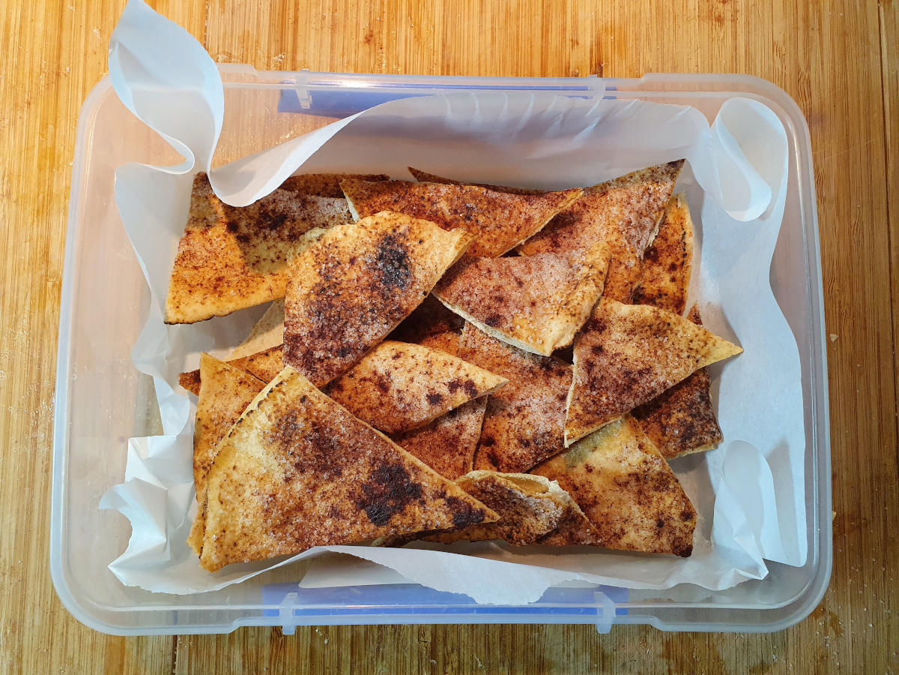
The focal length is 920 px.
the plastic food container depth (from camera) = 348 millimeters
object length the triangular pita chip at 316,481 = 105 millimeters
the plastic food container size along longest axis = 292 millimeters
